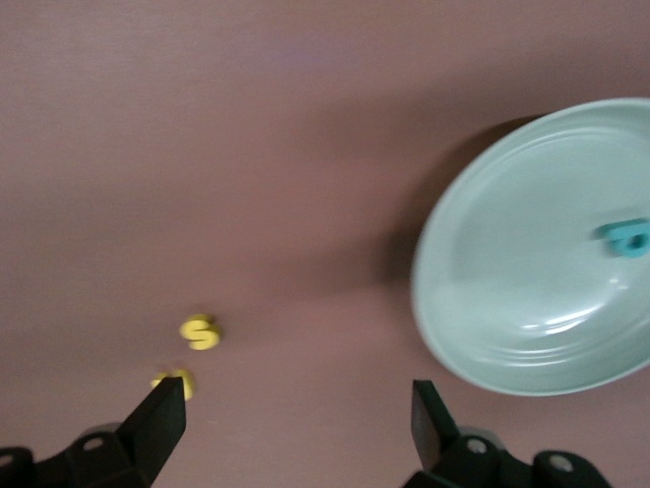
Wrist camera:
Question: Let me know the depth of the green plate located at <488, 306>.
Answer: About 27.1 cm.

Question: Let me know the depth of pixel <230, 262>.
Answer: About 25.9 cm.

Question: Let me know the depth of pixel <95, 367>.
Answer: About 29.3 cm.

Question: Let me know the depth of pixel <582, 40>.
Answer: About 20.9 cm.

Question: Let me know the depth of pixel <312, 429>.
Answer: About 32.2 cm.

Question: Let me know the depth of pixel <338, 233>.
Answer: About 25.2 cm.

